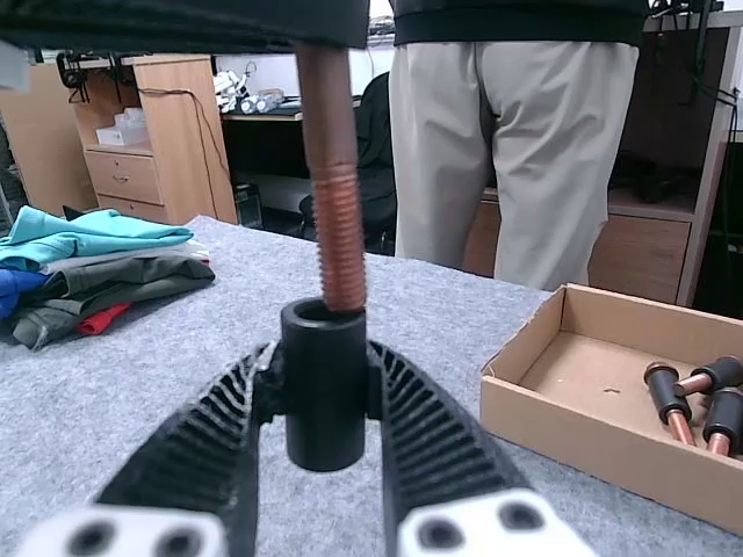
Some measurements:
**How long do you think the black sleeve is? Answer in a sentence.**
That's around 39 millimetres.

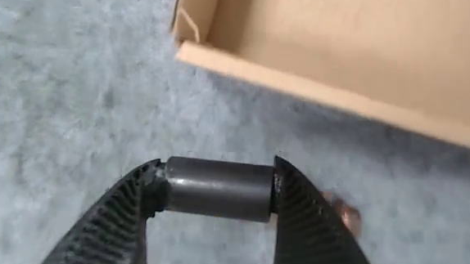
**How long do you think the dark sleeve is? Answer in a sentence.**
That's around 32 millimetres.

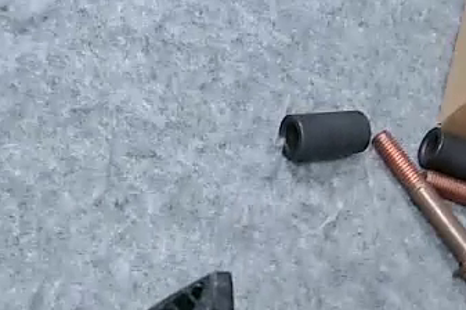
**How long do you think the sleeve is? Answer in a sentence.**
That's around 39 millimetres.

